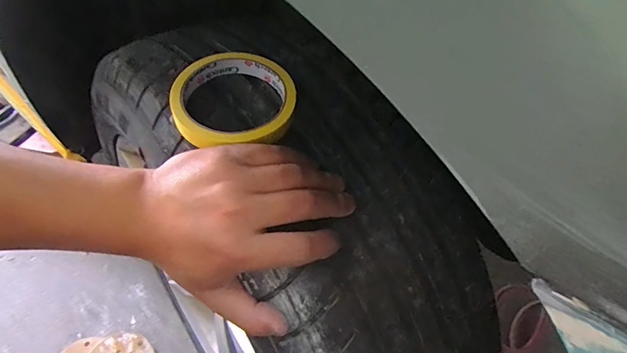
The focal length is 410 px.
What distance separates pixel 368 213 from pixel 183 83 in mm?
173

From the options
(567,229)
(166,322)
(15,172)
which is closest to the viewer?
(567,229)

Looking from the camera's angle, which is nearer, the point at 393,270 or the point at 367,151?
the point at 393,270

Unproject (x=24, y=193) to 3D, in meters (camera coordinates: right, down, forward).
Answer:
(-0.179, 0.011, 0.252)

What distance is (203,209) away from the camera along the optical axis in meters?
0.245

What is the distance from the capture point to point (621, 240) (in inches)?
4.53

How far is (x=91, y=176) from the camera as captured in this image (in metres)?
0.269

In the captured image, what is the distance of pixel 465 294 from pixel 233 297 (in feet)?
0.636

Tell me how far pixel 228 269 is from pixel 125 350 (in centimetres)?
78.8

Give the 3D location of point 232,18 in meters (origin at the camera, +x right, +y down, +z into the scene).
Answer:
(-0.073, -0.144, 0.372)

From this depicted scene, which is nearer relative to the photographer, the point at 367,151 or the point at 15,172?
the point at 15,172

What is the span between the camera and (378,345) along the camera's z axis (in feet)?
0.962

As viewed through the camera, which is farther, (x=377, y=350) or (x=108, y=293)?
(x=108, y=293)

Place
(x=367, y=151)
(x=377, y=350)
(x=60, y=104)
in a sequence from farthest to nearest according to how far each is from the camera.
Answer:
(x=60, y=104)
(x=367, y=151)
(x=377, y=350)

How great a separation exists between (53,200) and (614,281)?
28.8cm

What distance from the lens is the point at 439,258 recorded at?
1.088ft

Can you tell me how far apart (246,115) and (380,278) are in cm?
16.0

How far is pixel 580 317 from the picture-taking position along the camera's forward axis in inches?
5.30

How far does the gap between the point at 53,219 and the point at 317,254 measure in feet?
0.553

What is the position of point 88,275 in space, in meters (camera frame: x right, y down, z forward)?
(-0.571, 0.251, 1.033)

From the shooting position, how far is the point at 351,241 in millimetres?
297

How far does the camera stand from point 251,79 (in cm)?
34.5

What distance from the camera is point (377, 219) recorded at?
0.313m
